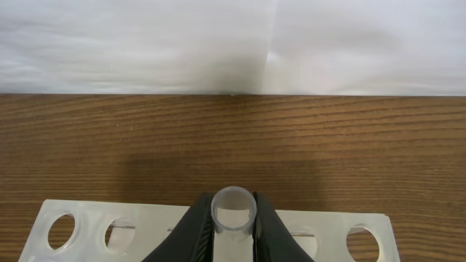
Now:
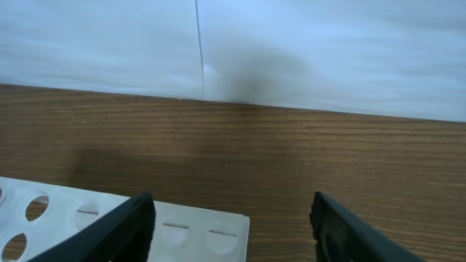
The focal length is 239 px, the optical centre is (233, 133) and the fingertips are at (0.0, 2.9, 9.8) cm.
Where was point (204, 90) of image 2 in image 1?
[264, 82]
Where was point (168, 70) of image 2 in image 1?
[225, 62]
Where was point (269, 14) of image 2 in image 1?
out of view
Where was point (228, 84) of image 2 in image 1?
[294, 72]
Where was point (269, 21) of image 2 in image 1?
out of view
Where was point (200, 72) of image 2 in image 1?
[262, 62]
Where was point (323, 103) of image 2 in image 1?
[406, 87]
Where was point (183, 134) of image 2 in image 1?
[244, 135]
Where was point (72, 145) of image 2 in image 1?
[122, 156]
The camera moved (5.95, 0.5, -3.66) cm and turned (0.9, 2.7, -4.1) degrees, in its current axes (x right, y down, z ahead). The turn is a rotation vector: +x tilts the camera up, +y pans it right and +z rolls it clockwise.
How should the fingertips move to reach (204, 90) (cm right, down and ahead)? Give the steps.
Match in image 1: (264, 82)
Lens distortion: small
With the camera's turn undone = (264, 82) rotated by (-0.9, -2.7, 4.1) degrees = (256, 88)
Disparity in x = 256 - 204 = 52 px
Pixels from centre = 256 - 233 = 23 px
Depth = (focal length × move right - pixels from centre × move ahead) / disparity = (239 × 5.95 - 23 × (-3.66)) / 52 = (1422.05 - (-84.18)) / 52 = 1506.23 / 52 = 29.0 cm
Right of the camera = (x - centre x) × depth / focal length = (204 - 233) × 29.0 / 239 = -3.5 cm
Down from the camera = (y - centre y) × depth / focal length = (90 - 133) × 29.0 / 239 = -5.2 cm
From the fingertips = (right, down, depth) - fingertips = (-3.5, -5.2, 29.0) - (0.0, 2.9, 9.8) = (-3.5, -8.1, 19.2) cm
Between the fingers? no
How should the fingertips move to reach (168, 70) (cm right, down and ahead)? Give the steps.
Match in image 1: (225, 62)
Lens distortion: small
With the camera's turn undone = (225, 62) rotated by (-0.9, -2.7, 4.1) degrees = (219, 65)
Disparity in x = 219 - 168 = 51 px
Pixels from centre = 219 - 233 = -14 px
Depth = (focal length × move right - pixels from centre × move ahead) / disparity = (239 × 5.95 - (-14) × (-3.66)) / 51 = (1422.05 - 51.24) / 51 = 1370.81 / 51 = 26.9 cm
Right of the camera = (x - centre x) × depth / focal length = (168 - 233) × 26.9 / 239 = -7.3 cm
Down from the camera = (y - centre y) × depth / focal length = (70 - 133) × 26.9 / 239 = -7.1 cm
From the fingertips = (right, down, depth) - fingertips = (-7.3, -7.1, 26.9) - (0.0, 2.9, 9.8) = (-7.3, -10.0, 17.1) cm
Between the fingers? no
